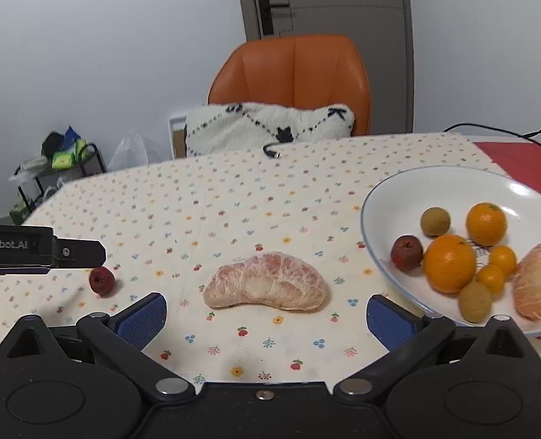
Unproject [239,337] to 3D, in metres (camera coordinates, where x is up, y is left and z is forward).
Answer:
(-0.081, 0.021, 0.203)

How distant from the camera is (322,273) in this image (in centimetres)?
24.5

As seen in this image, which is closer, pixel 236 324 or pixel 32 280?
pixel 236 324

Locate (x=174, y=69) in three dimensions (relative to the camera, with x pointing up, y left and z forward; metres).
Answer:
(0.808, 0.512, 1.492)

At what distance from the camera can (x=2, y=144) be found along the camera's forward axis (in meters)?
1.610

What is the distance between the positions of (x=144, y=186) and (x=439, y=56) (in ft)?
4.662

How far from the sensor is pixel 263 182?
385 millimetres

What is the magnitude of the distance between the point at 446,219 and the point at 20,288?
43.9 centimetres

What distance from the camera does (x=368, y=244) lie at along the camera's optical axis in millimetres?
205

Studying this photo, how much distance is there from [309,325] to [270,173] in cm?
24.0

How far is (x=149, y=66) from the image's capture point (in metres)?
1.466

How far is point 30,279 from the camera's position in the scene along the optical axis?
0.276 m

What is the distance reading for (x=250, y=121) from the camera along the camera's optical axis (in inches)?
31.43

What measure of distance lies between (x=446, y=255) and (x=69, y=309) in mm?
314

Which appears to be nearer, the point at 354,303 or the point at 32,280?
the point at 354,303

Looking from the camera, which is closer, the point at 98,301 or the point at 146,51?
the point at 98,301

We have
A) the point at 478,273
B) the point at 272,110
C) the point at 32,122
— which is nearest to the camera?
the point at 478,273

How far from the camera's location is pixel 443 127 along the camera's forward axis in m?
1.307

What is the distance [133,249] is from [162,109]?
60.37 inches

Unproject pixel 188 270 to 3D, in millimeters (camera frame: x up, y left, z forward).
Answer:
(-44, 72, 267)

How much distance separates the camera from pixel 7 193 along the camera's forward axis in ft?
6.007

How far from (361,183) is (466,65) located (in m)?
1.103

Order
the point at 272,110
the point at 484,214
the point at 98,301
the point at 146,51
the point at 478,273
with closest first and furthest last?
the point at 478,273
the point at 484,214
the point at 98,301
the point at 272,110
the point at 146,51
